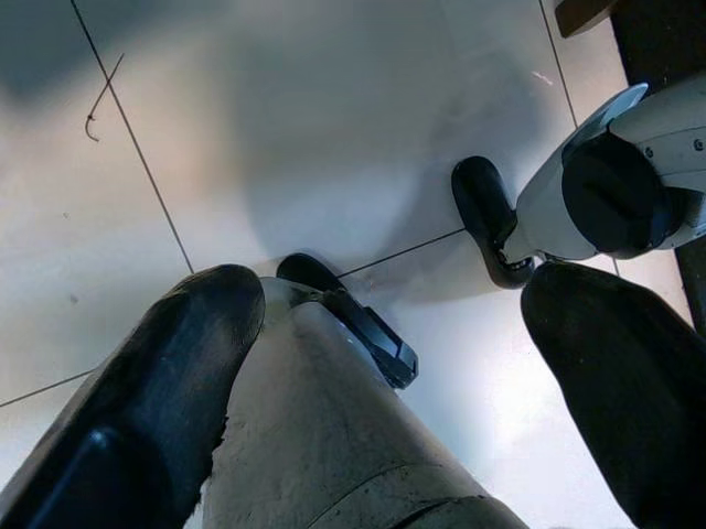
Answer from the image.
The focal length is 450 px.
Depth to pixel 448,326, please.
[1] 34 centimetres
[2] 64 centimetres
2
What's the camera's distance to pixel 670,379?
[1] 11 centimetres
[2] 18 centimetres
[3] 6 centimetres
[4] 4 centimetres
3
Can you tell if pixel 34,206 is more than 100 centimetres away from the camera?
[1] Yes
[2] No
2
